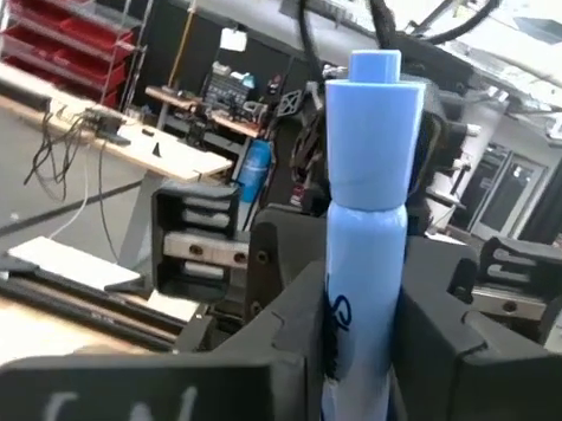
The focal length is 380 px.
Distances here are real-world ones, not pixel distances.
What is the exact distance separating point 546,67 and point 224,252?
5.149 metres

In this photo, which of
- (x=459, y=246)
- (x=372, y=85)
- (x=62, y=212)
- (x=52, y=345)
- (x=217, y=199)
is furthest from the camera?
(x=62, y=212)

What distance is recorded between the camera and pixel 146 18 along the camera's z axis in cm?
451.0

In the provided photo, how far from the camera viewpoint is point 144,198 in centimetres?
221.1

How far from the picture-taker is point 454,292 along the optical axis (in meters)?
0.146

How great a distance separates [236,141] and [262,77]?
1190mm

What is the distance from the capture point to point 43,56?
4343 millimetres

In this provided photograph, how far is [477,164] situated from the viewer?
4393 millimetres

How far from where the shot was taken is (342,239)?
0.076 metres

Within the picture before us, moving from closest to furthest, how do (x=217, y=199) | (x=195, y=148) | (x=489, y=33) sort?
(x=217, y=199), (x=195, y=148), (x=489, y=33)

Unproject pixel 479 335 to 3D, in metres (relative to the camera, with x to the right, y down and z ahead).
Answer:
(0.034, 0.021, 0.061)

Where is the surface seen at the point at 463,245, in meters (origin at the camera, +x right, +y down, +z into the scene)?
(0.072, 0.014, 0.145)

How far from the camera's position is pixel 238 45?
4.789m

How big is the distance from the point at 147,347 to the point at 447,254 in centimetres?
56.2

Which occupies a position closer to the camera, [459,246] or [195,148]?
[459,246]

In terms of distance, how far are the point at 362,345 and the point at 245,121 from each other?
4.427 m

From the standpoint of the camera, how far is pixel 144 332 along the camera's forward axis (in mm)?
612

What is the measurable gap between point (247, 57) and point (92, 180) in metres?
2.582

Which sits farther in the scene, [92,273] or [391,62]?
[92,273]

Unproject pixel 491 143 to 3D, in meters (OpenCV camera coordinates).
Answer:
(2.556, -0.814, 4.399)

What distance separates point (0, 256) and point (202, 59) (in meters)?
4.556

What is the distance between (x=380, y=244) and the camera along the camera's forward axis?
0.074 m
